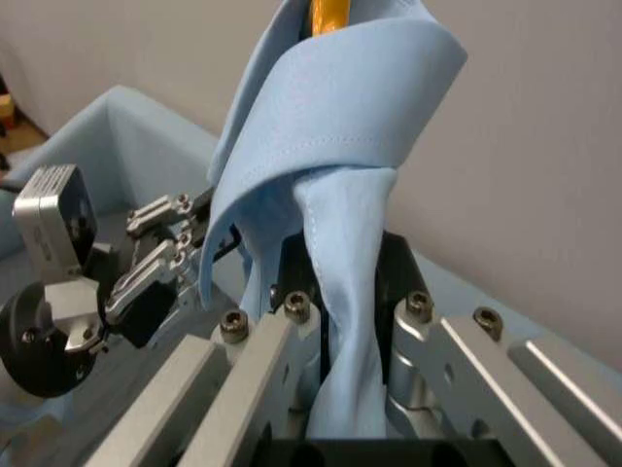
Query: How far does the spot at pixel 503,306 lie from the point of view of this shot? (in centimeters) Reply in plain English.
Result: In camera coordinates, the spot at pixel 503,306 has a depth of 62.6 centimeters.
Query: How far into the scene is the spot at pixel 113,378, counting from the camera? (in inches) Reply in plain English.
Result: Measured from the camera, the spot at pixel 113,378 is 31.8 inches away.
